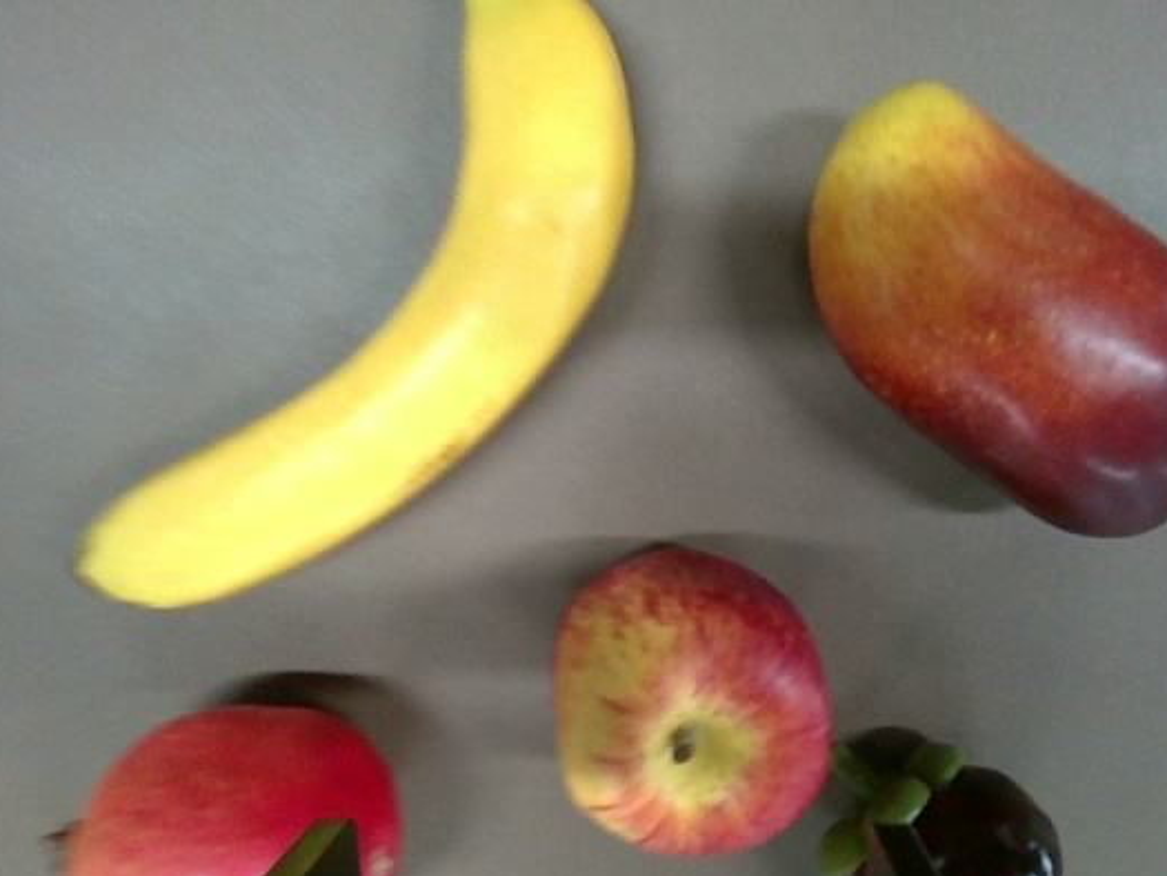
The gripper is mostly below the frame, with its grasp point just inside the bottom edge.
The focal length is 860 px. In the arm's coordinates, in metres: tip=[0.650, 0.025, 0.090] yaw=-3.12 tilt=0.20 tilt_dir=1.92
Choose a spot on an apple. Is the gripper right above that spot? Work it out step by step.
Apple: at (692, 701)
Where the gripper would land: (611, 778)
Offset right in the image ≈ 0.019 m
Offset up in the image ≈ 0.017 m
Image right, in the arm's axes = (cos(yaw), sin(yaw)) = (cos(-3.12), sin(-3.12)) = (-1.000, -0.022)
Image up, in the arm's axes = (-sin(yaw), cos(yaw)) = (0.022, -1.000)
Move = offset right × image right + offset up × image up = 0.019 × (-1.000, -0.022) + 0.017 × (0.022, -1.000) = (-0.019, -0.017) m
New position = tip + move = (0.650, 0.025) + (-0.019, -0.017) = (0.631, 0.008) m
Distance to move = √((-0.019)² + (-0.017)²) = 0.025 m
Lined up (within 0.02 m)? 0.025 ≥ 0.02, so no
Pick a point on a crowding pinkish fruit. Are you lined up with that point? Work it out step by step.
Crowding pinkish fruit: at (216, 821)
Where the gripper would land: (611, 778)
Offset right in the image ≈ -0.091 m
Offset up in the image ≈ -0.009 m
Image right, in the arm's axes = (cos(yaw), sin(yaw)) = (cos(-3.12), sin(-3.12)) = (-1.000, -0.022)
Image up, in the arm's axes = (-sin(yaw), cos(yaw)) = (0.022, -1.000)
Move = offset right × image right + offset up × image up = -0.091 × (-1.000, -0.022) + (-0.009) × (0.022, -1.000) = (0.091, 0.011) m
New position = tip + move = (0.650, 0.025) + (0.091, 0.011) = (0.741, 0.036) m
Distance to move = √(0.091² + 0.011²) = 0.092 m
Lined up (within 0.02 m)? 0.092 ≥ 0.02, so no
